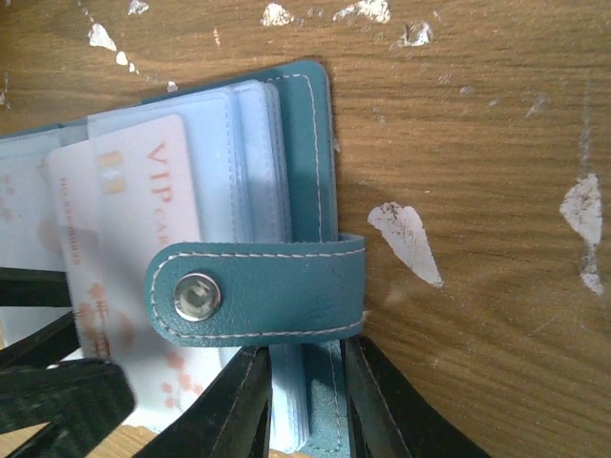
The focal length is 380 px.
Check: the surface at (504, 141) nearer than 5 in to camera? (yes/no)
Yes
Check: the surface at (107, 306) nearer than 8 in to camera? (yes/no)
Yes
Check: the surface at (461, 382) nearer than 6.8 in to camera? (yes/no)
Yes
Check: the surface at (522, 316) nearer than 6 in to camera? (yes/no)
Yes
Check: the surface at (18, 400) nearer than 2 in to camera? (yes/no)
No
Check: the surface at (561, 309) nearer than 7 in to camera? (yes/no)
Yes
